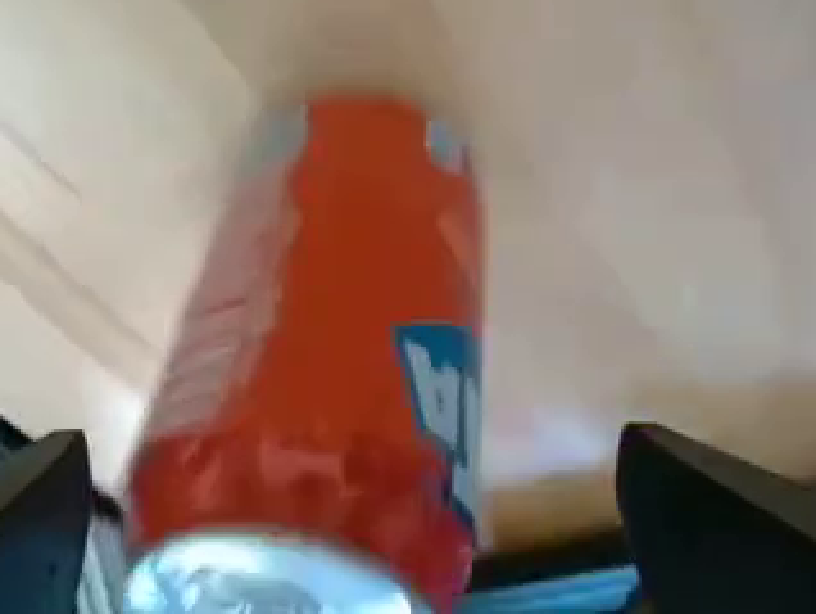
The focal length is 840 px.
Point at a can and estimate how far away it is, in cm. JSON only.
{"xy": [301, 473], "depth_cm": 10.9}
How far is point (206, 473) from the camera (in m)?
0.11
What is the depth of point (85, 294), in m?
0.27
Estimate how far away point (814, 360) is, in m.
0.23
